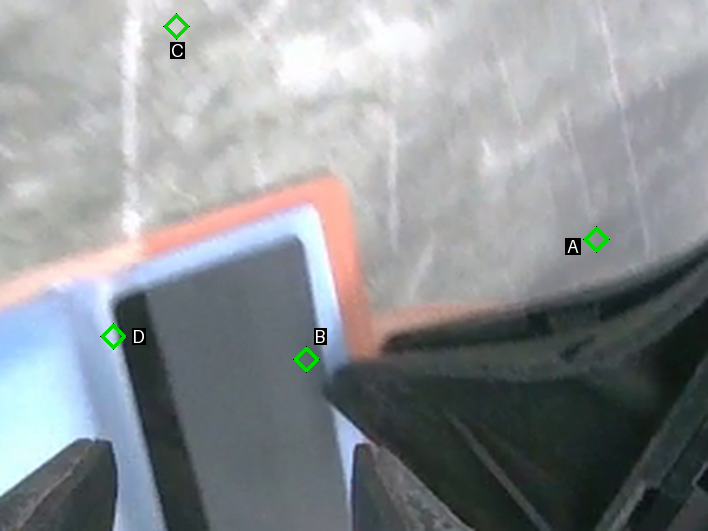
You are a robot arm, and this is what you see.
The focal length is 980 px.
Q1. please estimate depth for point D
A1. 225 mm.

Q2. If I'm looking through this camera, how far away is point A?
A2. 318 mm.

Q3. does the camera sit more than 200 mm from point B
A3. Yes.

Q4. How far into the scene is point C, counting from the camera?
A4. 226 mm.

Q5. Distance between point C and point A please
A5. 156 mm.

